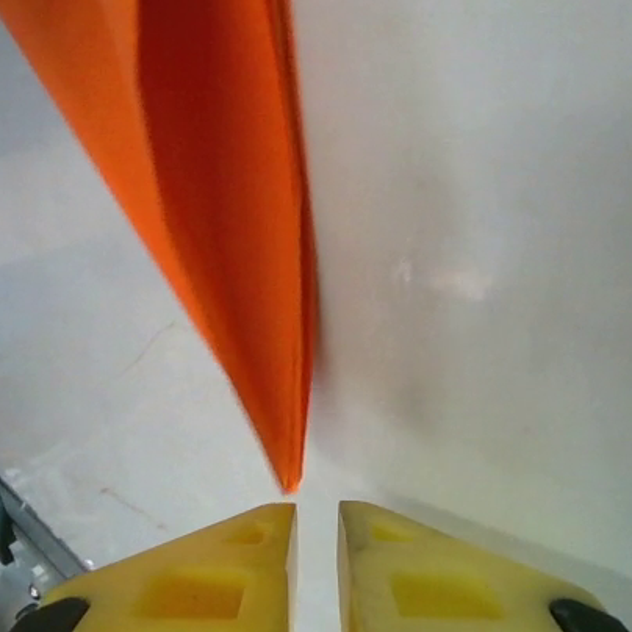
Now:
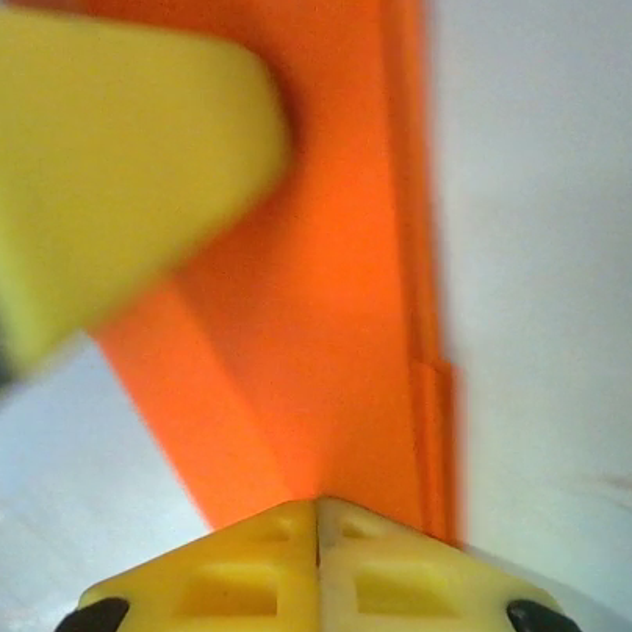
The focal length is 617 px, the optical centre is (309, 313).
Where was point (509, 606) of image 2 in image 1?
on the gripper
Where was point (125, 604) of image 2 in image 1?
on the gripper
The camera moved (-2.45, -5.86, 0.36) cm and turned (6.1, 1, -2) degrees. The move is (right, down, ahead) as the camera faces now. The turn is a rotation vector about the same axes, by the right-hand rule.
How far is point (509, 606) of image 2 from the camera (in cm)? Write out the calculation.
In image 1: it moves with the camera, so can't triangulate
Depth ≈ 6.2 cm
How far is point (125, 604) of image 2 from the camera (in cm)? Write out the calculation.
In image 1: it moves with the camera, so can't triangulate
Depth ≈ 6.3 cm
